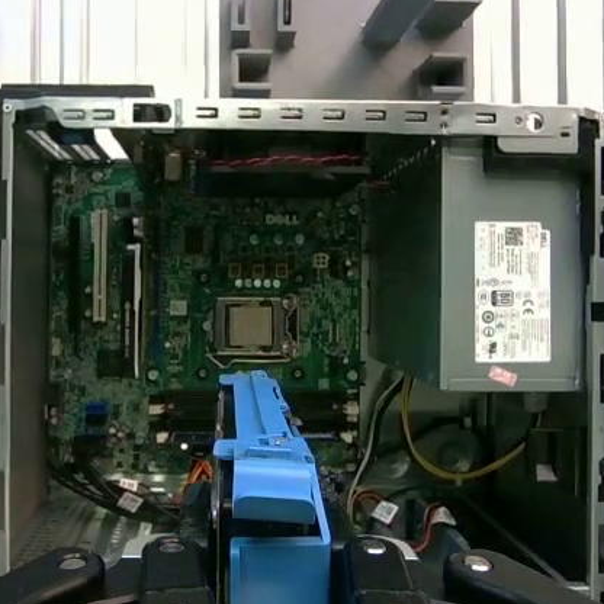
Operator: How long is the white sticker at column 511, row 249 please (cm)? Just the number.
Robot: 7.7
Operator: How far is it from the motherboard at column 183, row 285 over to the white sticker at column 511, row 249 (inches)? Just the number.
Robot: 9.2
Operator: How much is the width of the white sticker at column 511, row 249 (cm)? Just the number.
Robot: 4.1
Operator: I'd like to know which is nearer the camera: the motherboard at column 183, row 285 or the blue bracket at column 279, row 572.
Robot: blue bracket
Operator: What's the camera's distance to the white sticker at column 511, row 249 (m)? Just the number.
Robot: 0.315
